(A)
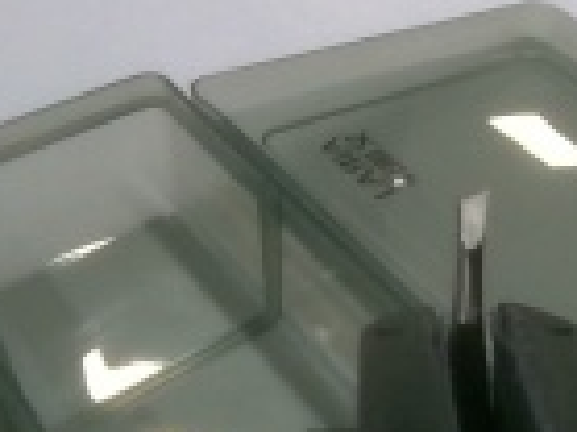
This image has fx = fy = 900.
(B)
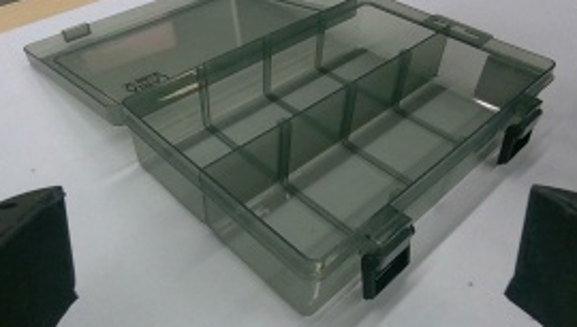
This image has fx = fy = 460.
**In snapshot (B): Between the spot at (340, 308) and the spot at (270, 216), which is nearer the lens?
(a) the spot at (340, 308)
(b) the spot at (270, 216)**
(a)

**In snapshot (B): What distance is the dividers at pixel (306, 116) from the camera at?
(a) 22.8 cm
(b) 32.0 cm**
(a)

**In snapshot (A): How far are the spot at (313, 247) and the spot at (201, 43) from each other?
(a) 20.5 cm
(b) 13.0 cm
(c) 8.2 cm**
(b)

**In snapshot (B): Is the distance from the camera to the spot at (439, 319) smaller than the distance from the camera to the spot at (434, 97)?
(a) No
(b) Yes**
(b)

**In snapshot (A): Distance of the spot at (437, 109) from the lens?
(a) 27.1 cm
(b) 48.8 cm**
(a)

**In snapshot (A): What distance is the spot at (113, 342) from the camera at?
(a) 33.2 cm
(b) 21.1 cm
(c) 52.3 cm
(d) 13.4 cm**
(b)

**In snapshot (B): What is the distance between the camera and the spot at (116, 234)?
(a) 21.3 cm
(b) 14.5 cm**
(a)

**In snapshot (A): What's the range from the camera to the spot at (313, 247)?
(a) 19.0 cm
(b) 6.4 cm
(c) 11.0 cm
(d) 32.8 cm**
(a)

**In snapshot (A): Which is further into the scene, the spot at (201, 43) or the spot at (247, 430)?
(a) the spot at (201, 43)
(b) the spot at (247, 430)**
(a)

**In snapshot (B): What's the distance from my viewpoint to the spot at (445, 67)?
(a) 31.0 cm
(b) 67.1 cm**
(a)

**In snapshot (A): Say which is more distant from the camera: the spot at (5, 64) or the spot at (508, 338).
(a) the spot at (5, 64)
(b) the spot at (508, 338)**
(a)

